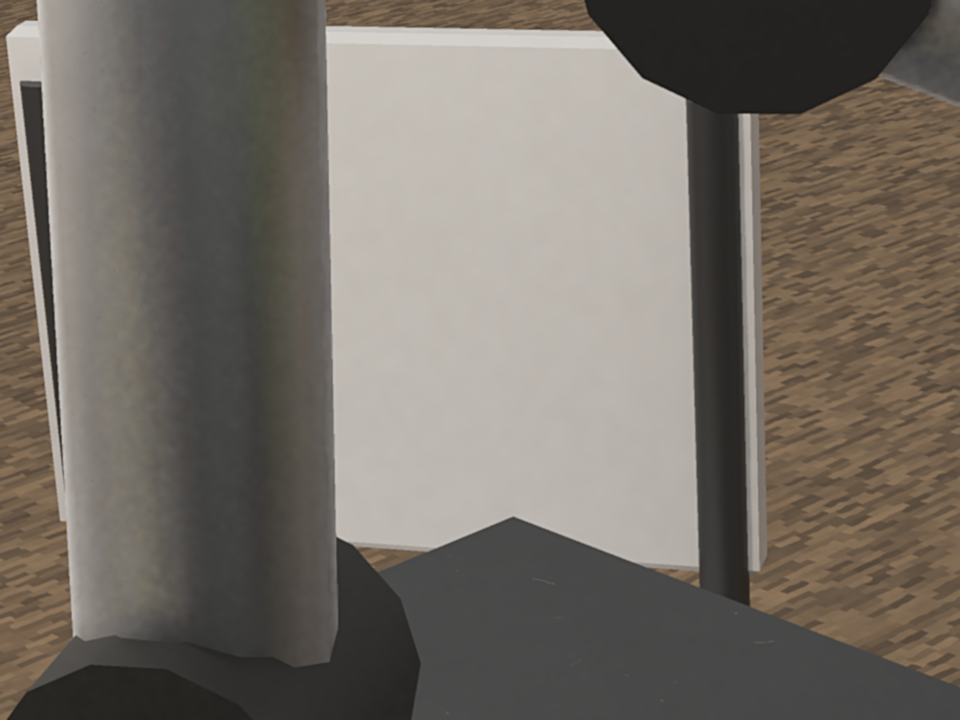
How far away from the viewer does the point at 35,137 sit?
1.597 m

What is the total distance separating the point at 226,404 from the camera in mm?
679

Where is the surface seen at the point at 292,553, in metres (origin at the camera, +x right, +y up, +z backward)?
(-0.046, -0.047, -0.703)

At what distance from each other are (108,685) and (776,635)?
50.5 cm

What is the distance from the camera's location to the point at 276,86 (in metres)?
0.660

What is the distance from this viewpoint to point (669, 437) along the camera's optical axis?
1.564 metres

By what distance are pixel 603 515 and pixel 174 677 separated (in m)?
0.916

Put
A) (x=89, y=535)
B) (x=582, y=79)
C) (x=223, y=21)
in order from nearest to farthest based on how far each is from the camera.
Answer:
1. (x=223, y=21)
2. (x=89, y=535)
3. (x=582, y=79)

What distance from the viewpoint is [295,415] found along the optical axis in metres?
0.692

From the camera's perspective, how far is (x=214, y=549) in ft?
2.271

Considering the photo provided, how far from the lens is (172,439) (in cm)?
68.1

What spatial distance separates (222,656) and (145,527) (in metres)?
0.038

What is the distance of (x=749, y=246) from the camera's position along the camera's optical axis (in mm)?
1513

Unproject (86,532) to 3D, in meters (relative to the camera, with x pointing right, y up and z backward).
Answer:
(-0.097, -0.042, -0.704)

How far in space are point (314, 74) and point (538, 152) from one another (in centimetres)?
86.1

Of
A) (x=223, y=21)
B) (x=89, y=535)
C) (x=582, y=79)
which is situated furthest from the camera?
(x=582, y=79)

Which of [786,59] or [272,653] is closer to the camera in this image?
[786,59]

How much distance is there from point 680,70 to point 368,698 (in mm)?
186

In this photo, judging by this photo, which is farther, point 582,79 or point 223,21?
point 582,79

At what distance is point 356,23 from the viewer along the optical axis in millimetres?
5226

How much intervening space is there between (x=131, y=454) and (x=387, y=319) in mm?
904

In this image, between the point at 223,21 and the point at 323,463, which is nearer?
the point at 223,21

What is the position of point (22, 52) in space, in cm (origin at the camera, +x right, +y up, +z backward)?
(-25.5, 17.1, -159.5)
